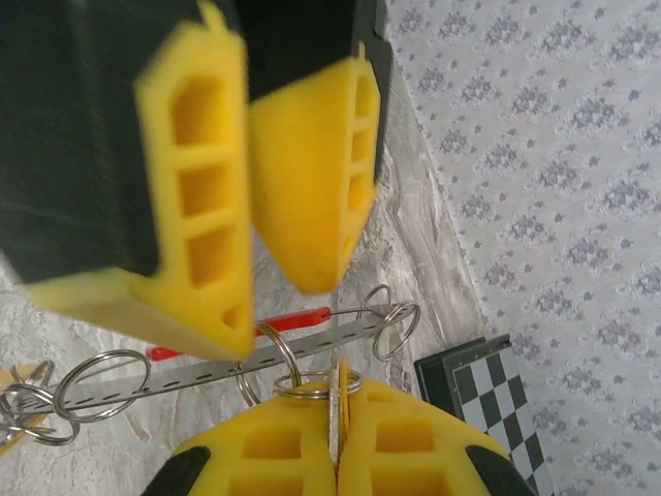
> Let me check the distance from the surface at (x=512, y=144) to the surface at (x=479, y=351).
0.314 m
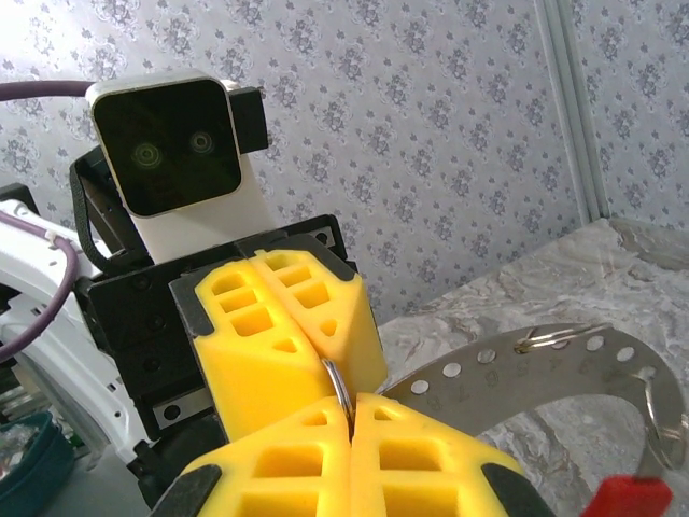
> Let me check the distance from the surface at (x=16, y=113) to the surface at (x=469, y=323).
0.741 m
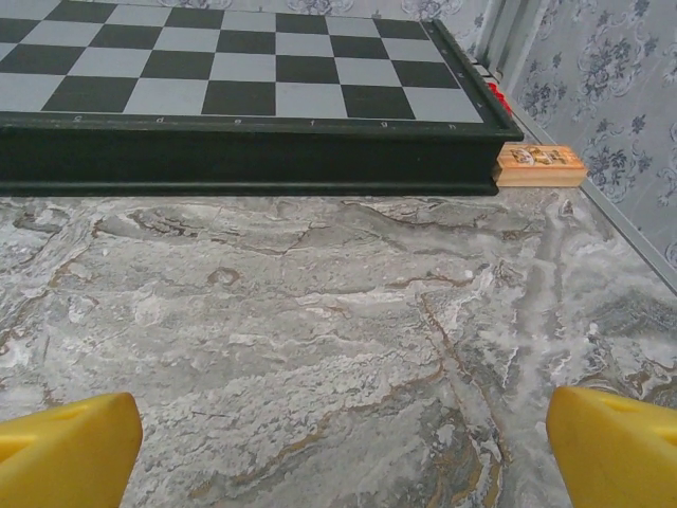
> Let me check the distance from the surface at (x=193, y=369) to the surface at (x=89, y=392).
0.038 m
